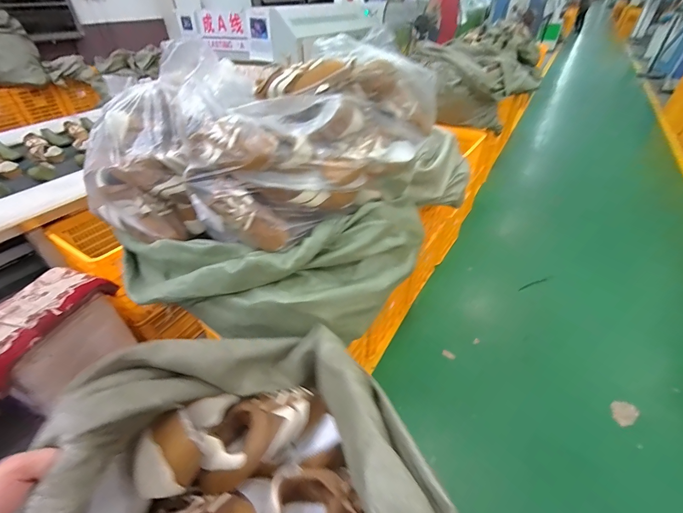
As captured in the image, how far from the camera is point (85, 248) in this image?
1384mm

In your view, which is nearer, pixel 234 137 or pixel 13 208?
pixel 234 137

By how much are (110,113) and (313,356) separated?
630 millimetres

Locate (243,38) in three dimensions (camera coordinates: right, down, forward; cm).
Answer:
(-69.3, -153.8, 220.8)

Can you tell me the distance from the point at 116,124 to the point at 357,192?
1.685 ft

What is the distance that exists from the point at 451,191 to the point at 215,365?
3.591 ft

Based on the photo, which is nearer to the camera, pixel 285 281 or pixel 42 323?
pixel 285 281

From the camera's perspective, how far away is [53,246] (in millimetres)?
1236

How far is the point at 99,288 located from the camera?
3.583 feet

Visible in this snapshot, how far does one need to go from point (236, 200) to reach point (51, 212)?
3.731ft

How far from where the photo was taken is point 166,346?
401mm

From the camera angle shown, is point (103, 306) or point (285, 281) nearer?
point (285, 281)

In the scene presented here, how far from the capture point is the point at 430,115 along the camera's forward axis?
2.288 ft

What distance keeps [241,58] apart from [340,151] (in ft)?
7.318

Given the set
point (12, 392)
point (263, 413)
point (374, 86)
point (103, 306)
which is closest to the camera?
point (263, 413)

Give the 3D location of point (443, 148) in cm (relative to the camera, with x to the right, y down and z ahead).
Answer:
(36.7, -39.1, 114.9)

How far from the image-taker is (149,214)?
653 millimetres

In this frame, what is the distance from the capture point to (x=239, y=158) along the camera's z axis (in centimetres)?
51.3

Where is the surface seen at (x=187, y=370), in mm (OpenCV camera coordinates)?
(-205, 152, 417)

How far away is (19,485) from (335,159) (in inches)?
20.94

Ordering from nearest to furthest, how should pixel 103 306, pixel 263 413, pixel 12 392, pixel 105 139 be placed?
pixel 263 413 → pixel 105 139 → pixel 12 392 → pixel 103 306

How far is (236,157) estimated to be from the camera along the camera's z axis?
513 mm

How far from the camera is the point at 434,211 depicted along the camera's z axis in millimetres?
1575
